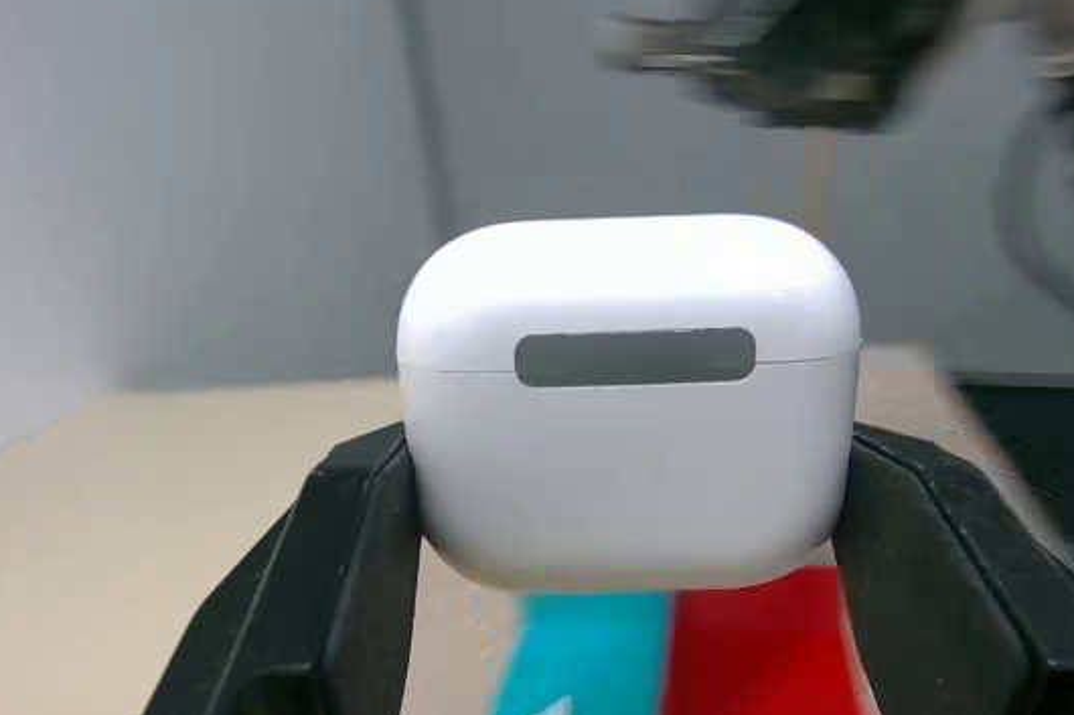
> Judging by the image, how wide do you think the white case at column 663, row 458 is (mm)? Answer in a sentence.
Measured across, the white case at column 663, row 458 comes to 48 millimeters.
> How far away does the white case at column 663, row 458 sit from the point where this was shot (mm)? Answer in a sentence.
From the lens, the white case at column 663, row 458 is about 86 millimeters away.
